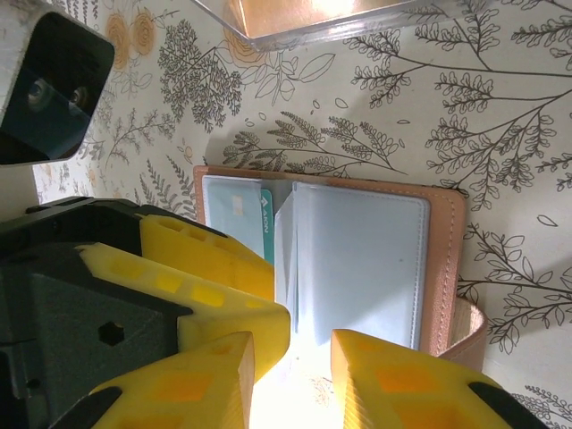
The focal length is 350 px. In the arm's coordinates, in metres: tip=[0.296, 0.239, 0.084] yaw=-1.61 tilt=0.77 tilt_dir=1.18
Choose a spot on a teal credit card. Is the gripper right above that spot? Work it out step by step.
Teal credit card: at (264, 194)
Going straight down, the gripper lands at: (395, 280)
Gap right in the picture ~ -0.069 m
Gap up in the picture ~ 0.028 m
Picture right, in the arm's axes = (cos(yaw), sin(yaw)) = (cos(-1.61), sin(-1.61)) = (-0.039, -0.999)
Picture up, in the arm's axes = (-sin(yaw), cos(yaw)) = (0.999, -0.039)
Move = gap right * picture right + gap up * picture up = -0.069 * (-0.039, -0.999) + 0.028 * (0.999, -0.039) = (0.031, 0.068) m
Target = tip + move = (0.296, 0.239) + (0.031, 0.068) = (0.327, 0.307) m
Distance to move = sqrt(0.031**2 + 0.068**2) = 0.075 m
Lined up (within 0.02 m)? 0.075 >= 0.02, so no
